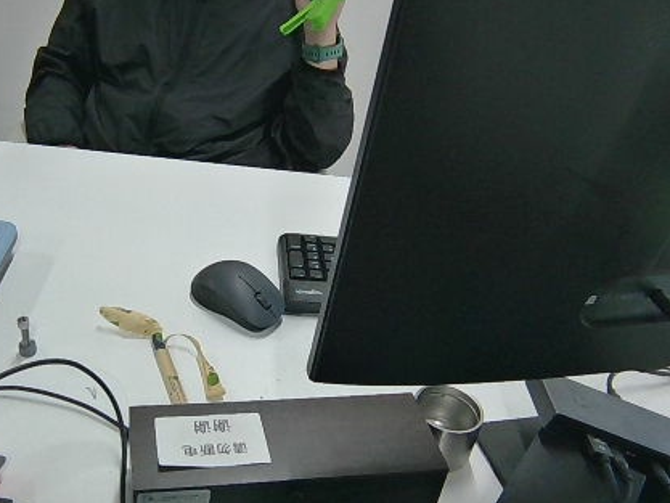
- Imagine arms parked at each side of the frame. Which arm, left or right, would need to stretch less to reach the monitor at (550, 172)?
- Right
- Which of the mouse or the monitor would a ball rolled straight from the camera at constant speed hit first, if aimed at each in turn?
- The monitor
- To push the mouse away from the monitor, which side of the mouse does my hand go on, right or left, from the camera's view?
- Right
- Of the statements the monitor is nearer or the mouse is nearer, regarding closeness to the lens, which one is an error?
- The mouse is nearer
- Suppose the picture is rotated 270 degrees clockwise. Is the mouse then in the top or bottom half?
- Bottom
